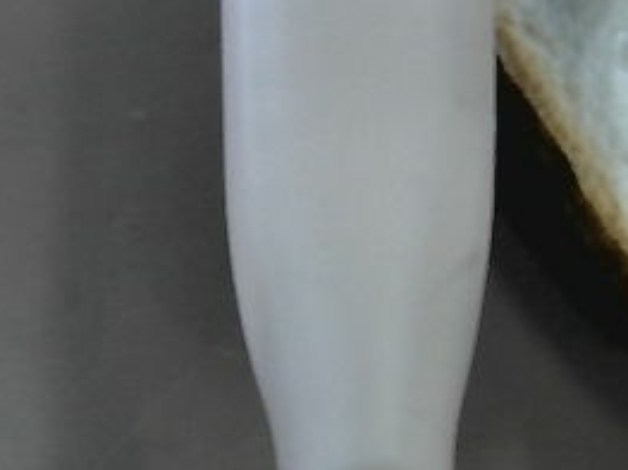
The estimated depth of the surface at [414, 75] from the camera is 0.143 metres.
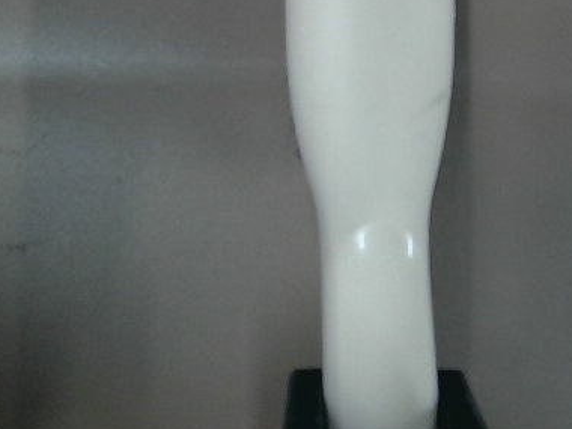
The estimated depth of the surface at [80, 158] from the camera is 0.214 metres.
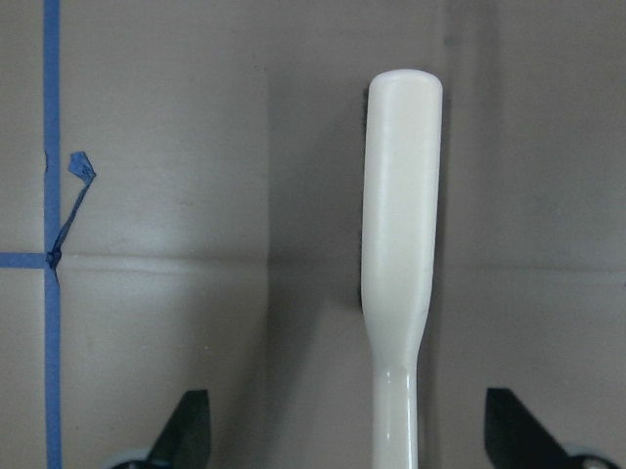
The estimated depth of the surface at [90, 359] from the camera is 0.299 metres.
